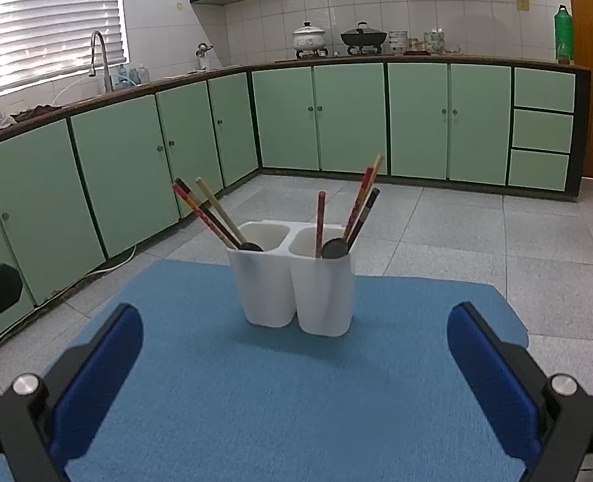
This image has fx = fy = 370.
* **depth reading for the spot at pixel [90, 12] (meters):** 1.68
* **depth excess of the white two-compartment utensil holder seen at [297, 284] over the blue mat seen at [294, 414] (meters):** 0.07
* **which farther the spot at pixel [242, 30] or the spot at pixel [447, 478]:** spot at pixel [242, 30]
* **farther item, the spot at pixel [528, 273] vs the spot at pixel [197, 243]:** spot at pixel [197, 243]
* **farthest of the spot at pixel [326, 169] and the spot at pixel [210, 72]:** spot at pixel [326, 169]
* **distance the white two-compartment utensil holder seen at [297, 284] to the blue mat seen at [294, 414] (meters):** 0.15
